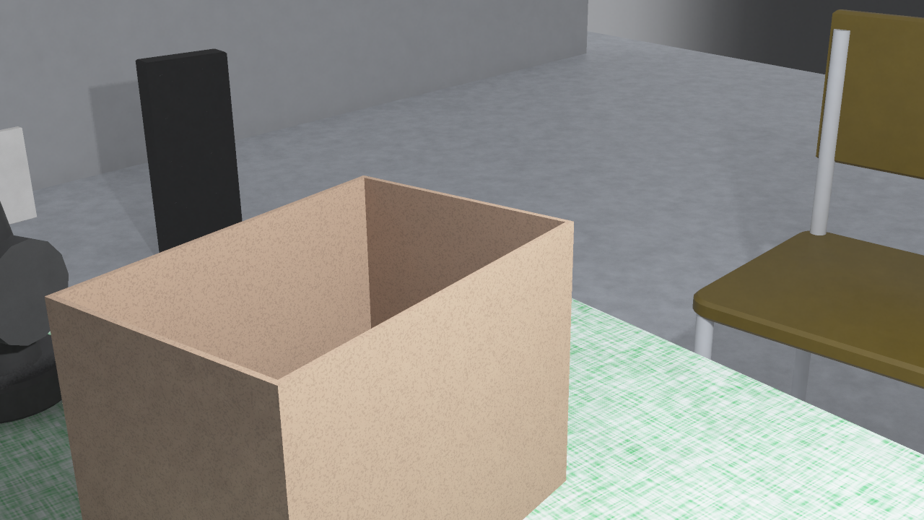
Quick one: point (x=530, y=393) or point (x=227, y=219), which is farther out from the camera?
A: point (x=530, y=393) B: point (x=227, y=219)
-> B
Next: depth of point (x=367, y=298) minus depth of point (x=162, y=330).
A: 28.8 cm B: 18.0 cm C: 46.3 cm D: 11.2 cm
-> B
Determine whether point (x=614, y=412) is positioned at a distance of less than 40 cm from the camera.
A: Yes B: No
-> B
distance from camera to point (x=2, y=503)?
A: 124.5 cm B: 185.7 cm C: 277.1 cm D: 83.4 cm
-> D
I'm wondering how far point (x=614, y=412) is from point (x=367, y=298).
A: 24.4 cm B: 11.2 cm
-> A
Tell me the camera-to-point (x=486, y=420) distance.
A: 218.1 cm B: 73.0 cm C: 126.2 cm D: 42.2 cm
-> B
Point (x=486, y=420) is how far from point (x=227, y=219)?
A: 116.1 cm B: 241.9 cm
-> B
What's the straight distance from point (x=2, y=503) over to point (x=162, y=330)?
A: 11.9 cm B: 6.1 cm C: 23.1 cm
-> C
